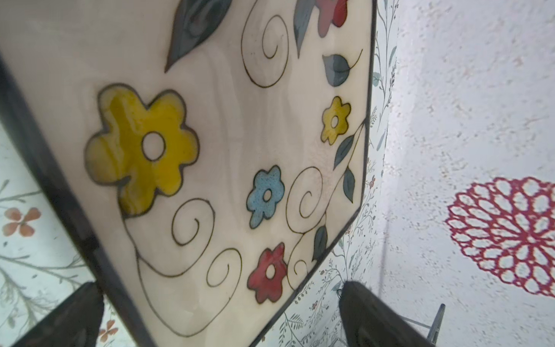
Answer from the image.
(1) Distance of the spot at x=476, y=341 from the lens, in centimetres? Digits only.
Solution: 55.3
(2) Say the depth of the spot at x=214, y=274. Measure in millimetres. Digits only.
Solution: 145
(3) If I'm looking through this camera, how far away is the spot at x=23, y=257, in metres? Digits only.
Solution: 0.096
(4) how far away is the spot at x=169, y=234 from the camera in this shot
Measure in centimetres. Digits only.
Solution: 11.1
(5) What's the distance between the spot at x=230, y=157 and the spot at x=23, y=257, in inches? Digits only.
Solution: 4.1
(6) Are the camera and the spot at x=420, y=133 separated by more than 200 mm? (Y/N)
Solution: Y
